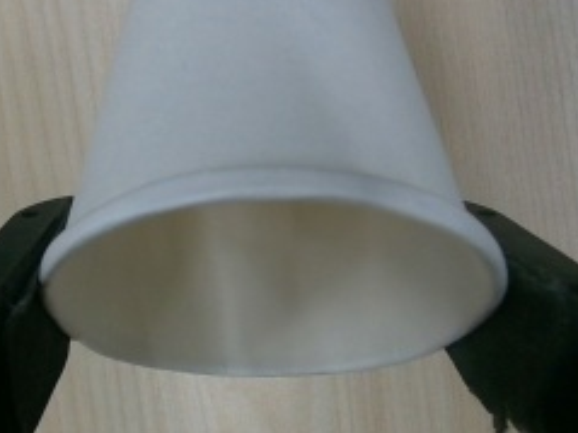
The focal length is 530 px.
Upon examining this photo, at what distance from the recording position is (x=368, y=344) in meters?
0.091

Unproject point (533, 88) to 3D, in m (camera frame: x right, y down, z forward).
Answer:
(0.073, -0.039, 0.170)

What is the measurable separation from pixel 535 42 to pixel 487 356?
12.2 cm

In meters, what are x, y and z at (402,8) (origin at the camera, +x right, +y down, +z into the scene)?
(0.036, -0.067, 0.172)

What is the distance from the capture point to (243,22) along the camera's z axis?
6.6cm

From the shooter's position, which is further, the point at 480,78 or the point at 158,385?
the point at 158,385

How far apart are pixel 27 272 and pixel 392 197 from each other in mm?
49

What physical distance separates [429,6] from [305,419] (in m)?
0.145

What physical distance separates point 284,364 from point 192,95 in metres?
0.055

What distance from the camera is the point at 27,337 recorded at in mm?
68

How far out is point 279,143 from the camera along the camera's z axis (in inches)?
2.18

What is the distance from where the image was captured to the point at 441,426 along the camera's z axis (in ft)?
0.606

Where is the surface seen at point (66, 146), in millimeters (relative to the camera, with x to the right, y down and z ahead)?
(-86, -27, 191)

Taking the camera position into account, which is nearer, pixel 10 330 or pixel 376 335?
pixel 10 330

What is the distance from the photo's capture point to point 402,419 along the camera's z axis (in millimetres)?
187

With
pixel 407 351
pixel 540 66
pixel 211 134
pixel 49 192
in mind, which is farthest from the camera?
pixel 49 192

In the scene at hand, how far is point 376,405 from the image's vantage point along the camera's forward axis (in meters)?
0.188

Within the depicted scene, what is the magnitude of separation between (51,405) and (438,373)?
0.487ft

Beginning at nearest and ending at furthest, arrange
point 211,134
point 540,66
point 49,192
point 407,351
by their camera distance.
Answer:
1. point 211,134
2. point 407,351
3. point 540,66
4. point 49,192

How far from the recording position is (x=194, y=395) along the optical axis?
197mm

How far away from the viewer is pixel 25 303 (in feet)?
0.217

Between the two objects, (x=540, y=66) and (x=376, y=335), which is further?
(x=540, y=66)
